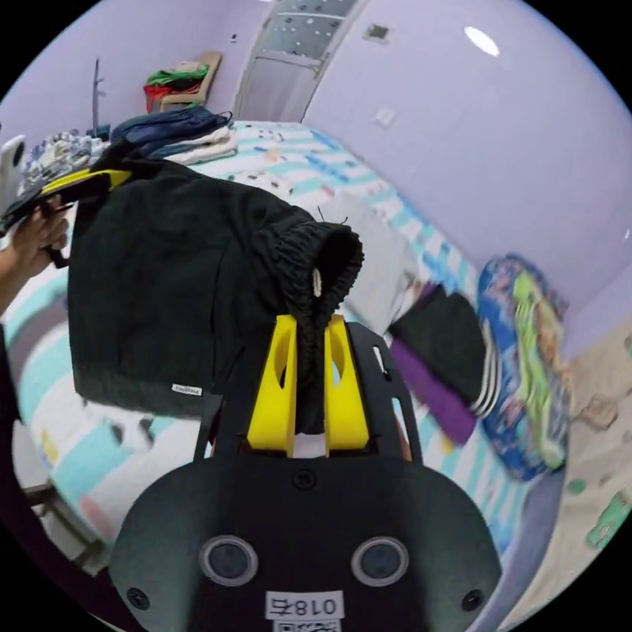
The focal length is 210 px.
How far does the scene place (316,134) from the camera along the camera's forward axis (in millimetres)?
1119

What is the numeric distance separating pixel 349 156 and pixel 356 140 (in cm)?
18.0

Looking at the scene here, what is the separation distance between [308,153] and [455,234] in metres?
0.990

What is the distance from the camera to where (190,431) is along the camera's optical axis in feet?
0.797

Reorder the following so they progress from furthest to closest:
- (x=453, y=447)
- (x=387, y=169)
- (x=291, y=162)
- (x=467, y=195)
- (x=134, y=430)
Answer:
1. (x=387, y=169)
2. (x=467, y=195)
3. (x=291, y=162)
4. (x=453, y=447)
5. (x=134, y=430)

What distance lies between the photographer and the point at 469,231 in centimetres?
104.6

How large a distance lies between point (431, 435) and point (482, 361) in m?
0.232

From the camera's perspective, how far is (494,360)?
0.458 meters

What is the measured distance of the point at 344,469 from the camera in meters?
0.047

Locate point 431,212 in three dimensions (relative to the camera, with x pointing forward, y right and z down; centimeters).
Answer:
(112.9, 73.1, -65.0)

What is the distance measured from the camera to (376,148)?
3.575 ft

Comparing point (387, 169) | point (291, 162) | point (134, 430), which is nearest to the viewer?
point (134, 430)

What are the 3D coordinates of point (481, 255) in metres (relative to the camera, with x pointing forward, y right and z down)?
(1.071, 1.046, -0.384)

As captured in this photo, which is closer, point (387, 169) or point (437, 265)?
point (437, 265)

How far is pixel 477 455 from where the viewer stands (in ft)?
1.500

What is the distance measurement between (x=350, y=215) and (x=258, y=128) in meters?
0.894

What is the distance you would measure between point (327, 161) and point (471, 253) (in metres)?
1.028

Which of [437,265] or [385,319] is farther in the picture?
[437,265]

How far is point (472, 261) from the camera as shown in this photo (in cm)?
112.6

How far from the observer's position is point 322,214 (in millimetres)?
496

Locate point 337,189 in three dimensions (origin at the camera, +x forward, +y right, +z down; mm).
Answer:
(791, 93, -525)

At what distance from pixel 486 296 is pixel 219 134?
134.8 centimetres

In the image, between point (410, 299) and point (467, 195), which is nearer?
point (410, 299)
